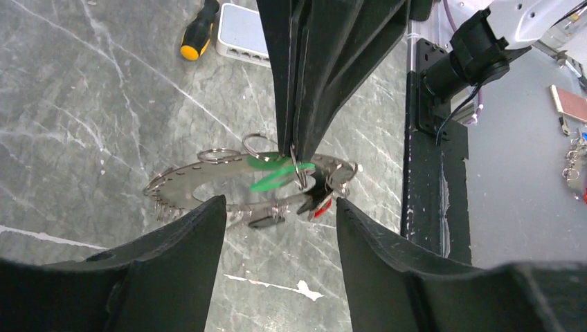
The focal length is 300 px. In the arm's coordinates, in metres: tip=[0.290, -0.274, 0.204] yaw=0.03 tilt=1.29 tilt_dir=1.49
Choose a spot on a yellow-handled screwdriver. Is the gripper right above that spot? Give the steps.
Yellow-handled screwdriver: at (199, 30)
Where the gripper would land: (224, 247)
Error right in the image ≈ -0.058 m
Error up in the image ≈ 0.243 m
Image right, in the arm's axes = (cos(yaw), sin(yaw)) = (cos(0.03), sin(0.03)) = (1.000, 0.030)
Image up, in the arm's axes = (-sin(yaw), cos(yaw)) = (-0.030, 1.000)
Move = error right × image right + error up × image up = -0.058 × (1.000, 0.030) + 0.243 × (-0.030, 1.000) = (-0.065, 0.241) m
Goal = tip + move = (0.290, -0.274) + (-0.065, 0.241) = (0.225, -0.033) m
Distance to move = √((-0.065)² + 0.241²) = 0.250 m
Lined up (within 0.02 m)? 0.250 ≥ 0.02, so no
